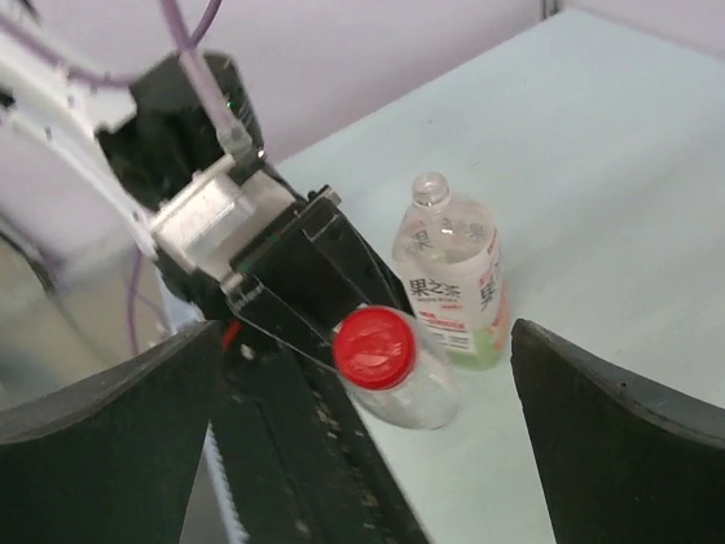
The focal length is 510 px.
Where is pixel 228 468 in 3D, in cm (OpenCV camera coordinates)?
(-13.8, 20.2, 52.1)

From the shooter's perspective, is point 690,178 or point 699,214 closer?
point 699,214

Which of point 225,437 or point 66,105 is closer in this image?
point 66,105

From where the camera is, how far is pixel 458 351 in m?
0.488

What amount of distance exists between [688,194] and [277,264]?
0.530 meters

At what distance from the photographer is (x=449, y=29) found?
894mm

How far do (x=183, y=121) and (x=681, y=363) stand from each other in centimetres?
46.6

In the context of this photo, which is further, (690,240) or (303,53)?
(303,53)

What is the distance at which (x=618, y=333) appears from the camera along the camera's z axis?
0.497 meters

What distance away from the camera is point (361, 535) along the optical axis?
1.461 feet

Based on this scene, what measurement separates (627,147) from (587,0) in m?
0.389

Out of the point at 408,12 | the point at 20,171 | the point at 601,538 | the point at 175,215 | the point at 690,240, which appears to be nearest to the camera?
the point at 601,538

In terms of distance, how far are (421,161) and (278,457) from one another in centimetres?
46.0

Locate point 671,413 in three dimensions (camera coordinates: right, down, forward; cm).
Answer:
(4.9, 2.2, 7.8)

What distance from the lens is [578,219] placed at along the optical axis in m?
0.601

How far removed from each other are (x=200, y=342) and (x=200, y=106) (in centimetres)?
17.0

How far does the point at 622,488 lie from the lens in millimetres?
82

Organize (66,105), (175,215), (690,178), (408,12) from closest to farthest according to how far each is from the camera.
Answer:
(175,215) → (66,105) → (690,178) → (408,12)

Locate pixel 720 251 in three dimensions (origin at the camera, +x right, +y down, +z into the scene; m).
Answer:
(0.375, -0.021, 0.520)

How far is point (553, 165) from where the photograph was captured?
2.198 feet

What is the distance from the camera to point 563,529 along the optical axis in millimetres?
108

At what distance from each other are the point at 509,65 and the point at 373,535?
2.449ft

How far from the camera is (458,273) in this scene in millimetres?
396
